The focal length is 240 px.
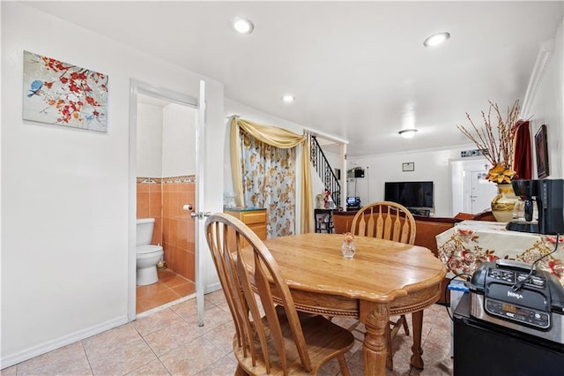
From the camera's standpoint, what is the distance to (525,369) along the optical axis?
33.2 inches

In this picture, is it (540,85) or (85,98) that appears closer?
(85,98)

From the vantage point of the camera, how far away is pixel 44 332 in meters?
1.61

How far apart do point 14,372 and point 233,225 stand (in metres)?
1.85

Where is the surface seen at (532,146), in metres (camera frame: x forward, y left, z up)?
(2.99, -3.09, 0.51)

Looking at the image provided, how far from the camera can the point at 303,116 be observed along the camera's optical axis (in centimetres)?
394

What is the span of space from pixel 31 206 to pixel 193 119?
161cm

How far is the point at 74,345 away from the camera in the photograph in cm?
169

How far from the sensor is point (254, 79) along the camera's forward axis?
261 cm

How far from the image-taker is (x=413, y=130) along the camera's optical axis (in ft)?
15.0

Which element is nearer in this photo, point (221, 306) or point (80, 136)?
point (80, 136)

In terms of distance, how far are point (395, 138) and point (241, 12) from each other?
469cm

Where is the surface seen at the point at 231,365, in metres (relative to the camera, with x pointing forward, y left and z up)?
(1.49, 0.31, -1.09)

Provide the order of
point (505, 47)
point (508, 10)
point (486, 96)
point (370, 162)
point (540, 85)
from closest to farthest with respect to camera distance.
point (508, 10)
point (505, 47)
point (540, 85)
point (486, 96)
point (370, 162)

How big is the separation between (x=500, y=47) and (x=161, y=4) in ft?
8.62

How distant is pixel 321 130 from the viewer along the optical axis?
4734 millimetres

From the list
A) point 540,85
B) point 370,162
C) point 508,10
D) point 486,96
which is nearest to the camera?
point 508,10

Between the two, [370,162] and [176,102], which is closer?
[176,102]

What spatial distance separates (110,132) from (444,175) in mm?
7271

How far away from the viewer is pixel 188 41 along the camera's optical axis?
76.0 inches

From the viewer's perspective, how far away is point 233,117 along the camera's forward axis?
3213mm

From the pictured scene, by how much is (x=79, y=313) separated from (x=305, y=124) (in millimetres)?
3826

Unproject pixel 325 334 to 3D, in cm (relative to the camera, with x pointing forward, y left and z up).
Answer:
(107, -19, -65)
